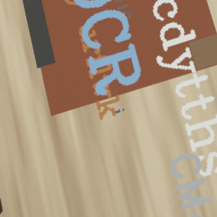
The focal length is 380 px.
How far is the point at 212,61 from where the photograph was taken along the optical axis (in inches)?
5.01

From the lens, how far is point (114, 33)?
0.461 ft

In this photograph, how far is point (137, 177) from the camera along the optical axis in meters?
0.129

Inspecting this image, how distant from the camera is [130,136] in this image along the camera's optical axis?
0.433ft

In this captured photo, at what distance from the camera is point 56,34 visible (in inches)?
5.82

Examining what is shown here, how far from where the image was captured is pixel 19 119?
5.76 inches

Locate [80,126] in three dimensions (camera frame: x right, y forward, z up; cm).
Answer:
(-0.9, 13.8, -0.6)

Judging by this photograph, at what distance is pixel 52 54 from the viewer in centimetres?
14.7

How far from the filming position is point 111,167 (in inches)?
5.20

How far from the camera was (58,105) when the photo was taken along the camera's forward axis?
0.467ft
